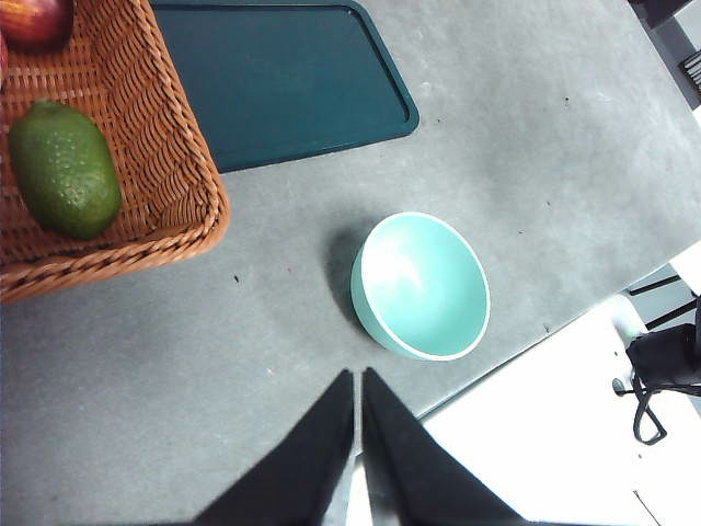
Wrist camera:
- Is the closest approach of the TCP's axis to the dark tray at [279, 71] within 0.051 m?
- no
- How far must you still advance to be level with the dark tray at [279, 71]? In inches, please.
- about 15.2 in
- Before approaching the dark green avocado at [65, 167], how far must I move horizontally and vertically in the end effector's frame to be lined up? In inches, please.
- left: 6.4 in, then up: 1.0 in
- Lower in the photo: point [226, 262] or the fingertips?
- the fingertips
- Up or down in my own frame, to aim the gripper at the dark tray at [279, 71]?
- up
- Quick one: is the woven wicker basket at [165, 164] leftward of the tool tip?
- yes
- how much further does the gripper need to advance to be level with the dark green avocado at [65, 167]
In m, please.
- about 0.172 m
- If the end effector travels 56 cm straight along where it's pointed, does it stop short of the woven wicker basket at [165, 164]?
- no
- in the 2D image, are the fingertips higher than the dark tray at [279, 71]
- no
